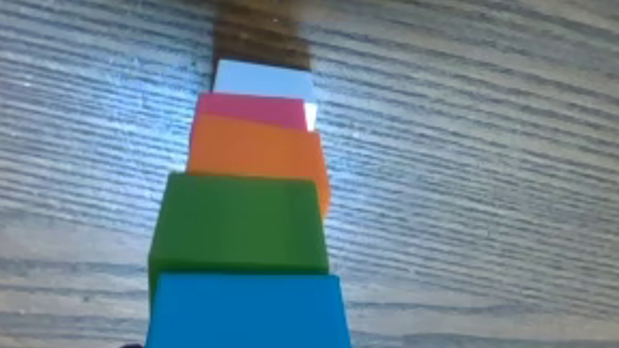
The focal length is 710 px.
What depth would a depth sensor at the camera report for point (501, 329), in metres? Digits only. 0.237
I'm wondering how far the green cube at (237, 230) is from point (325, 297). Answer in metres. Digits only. 0.019
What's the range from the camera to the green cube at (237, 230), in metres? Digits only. 0.105
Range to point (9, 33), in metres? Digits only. 0.182
